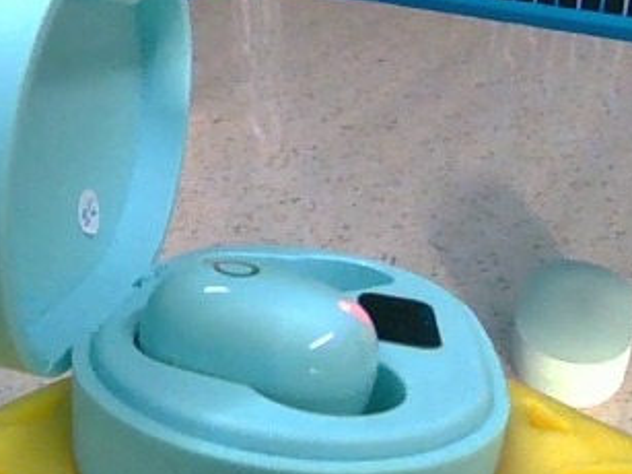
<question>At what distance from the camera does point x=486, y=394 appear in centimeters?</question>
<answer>about 7.0 cm</answer>
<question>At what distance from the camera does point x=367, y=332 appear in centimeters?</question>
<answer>about 6.9 cm</answer>
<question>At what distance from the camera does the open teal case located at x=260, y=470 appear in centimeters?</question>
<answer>about 5.7 cm</answer>
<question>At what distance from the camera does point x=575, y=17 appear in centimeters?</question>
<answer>about 64.6 cm</answer>
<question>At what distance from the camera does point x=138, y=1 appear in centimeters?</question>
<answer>about 9.0 cm</answer>
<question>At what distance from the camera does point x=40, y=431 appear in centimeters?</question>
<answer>about 7.4 cm</answer>
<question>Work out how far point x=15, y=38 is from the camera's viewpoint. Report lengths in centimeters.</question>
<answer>about 5.6 cm</answer>
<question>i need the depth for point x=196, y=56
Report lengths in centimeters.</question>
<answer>about 58.1 cm</answer>
